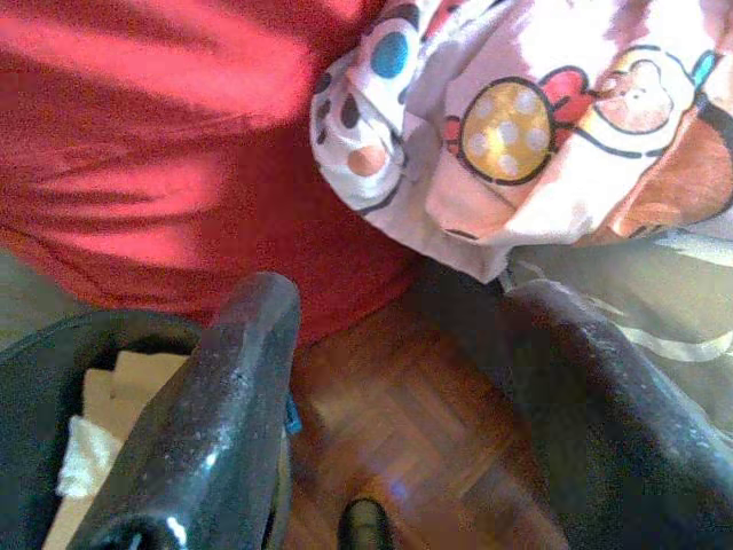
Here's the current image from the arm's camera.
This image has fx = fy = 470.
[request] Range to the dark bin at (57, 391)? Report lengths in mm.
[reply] 452 mm
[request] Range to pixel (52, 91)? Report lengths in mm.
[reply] 196 mm
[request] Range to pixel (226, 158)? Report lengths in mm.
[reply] 319 mm
